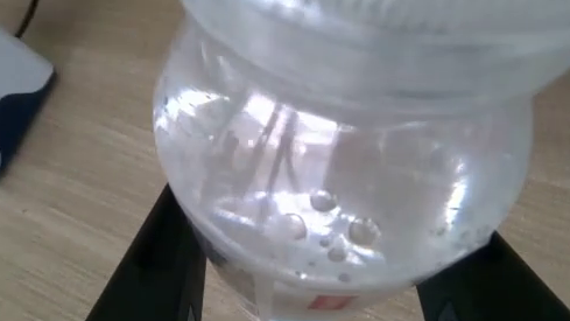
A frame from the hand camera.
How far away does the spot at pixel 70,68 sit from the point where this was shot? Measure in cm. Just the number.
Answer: 32.1
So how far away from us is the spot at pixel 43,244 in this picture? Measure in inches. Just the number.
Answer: 10.4
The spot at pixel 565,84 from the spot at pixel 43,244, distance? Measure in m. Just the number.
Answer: 0.380
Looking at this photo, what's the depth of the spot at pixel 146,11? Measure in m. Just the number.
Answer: 0.336
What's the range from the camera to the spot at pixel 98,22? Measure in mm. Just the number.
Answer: 338
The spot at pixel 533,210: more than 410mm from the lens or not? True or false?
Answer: False
